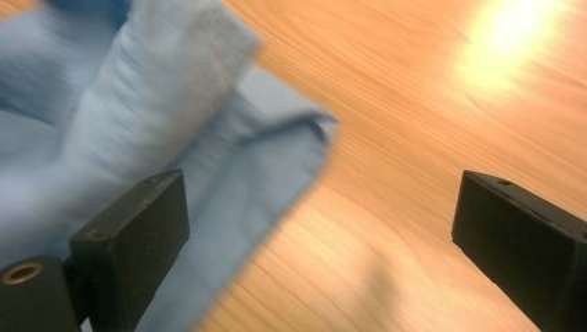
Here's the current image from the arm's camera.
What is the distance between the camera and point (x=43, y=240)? about 120 millimeters
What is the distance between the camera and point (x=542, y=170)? about 155 millimeters
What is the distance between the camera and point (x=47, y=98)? about 167 millimeters
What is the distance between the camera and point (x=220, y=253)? about 132 millimeters
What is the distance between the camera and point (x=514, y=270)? about 72 millimeters
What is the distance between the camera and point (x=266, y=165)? about 153 millimeters
